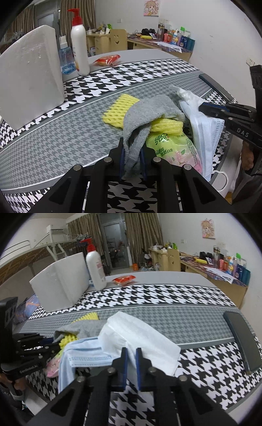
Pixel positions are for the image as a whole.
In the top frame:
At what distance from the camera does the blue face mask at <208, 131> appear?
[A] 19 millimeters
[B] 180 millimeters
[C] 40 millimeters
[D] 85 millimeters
[D] 85 millimeters
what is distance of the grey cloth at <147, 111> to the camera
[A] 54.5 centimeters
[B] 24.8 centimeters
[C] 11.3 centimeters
[C] 11.3 centimeters
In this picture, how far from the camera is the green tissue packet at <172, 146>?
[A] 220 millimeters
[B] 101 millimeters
[B] 101 millimeters
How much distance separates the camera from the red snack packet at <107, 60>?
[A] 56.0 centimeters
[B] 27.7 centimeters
[B] 27.7 centimeters
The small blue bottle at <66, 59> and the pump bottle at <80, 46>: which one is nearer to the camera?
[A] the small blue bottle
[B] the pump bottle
[B] the pump bottle
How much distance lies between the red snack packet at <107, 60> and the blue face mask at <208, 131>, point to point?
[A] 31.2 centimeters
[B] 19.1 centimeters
[A] 31.2 centimeters
